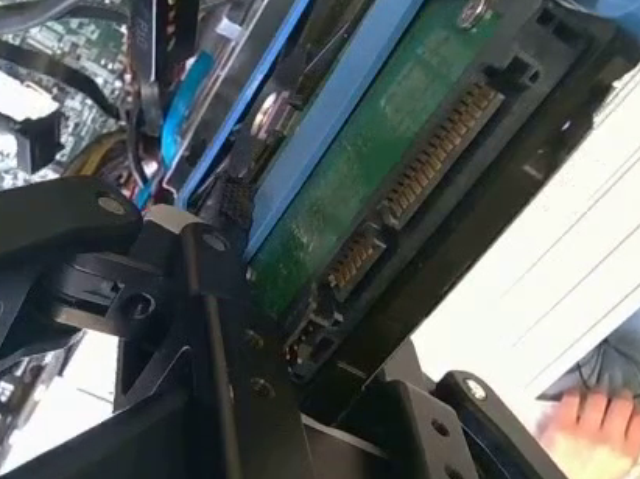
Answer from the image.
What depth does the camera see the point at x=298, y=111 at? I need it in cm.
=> About 14.7 cm.
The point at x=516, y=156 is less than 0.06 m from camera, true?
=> Nope.
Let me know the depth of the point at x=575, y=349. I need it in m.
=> About 0.505 m.
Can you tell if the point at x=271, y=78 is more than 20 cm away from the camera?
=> Nope.
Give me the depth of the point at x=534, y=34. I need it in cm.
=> About 8.6 cm.
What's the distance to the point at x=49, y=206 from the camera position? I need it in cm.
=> About 9.5 cm.
